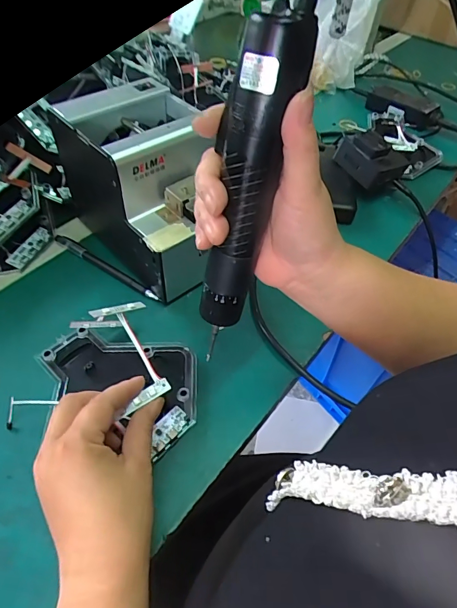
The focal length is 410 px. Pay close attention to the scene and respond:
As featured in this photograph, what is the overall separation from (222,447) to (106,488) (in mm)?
121

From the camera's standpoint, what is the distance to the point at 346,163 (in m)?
0.57

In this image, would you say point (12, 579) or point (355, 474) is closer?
point (355, 474)

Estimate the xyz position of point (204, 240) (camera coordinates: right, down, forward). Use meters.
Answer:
(-0.016, -0.042, 0.268)

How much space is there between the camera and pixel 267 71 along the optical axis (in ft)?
0.70

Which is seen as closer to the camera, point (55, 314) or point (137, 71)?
point (55, 314)

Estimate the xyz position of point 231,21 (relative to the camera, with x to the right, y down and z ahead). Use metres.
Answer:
(0.012, -1.013, 1.454)

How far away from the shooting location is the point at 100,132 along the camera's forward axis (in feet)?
1.44

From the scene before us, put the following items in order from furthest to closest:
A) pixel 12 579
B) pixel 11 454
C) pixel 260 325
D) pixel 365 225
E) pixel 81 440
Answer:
pixel 365 225 > pixel 260 325 > pixel 11 454 > pixel 12 579 > pixel 81 440

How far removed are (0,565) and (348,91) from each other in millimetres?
903

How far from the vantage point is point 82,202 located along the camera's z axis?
1.639 feet

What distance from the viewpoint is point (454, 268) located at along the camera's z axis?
3.502 feet

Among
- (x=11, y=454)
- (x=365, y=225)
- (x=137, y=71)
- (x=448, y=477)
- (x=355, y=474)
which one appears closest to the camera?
(x=448, y=477)

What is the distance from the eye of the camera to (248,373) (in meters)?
0.39

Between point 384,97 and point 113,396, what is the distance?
2.344 ft

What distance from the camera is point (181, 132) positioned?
39.8 cm

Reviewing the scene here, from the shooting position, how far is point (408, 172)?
1.978ft

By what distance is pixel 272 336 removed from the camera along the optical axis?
412 millimetres

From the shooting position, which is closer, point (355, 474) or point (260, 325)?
point (355, 474)

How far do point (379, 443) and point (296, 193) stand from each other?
0.15 m

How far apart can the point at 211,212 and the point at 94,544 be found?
0.21 meters

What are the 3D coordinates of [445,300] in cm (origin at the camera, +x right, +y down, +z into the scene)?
(16.7, -0.3, 31.3)

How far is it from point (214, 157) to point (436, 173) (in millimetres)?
502
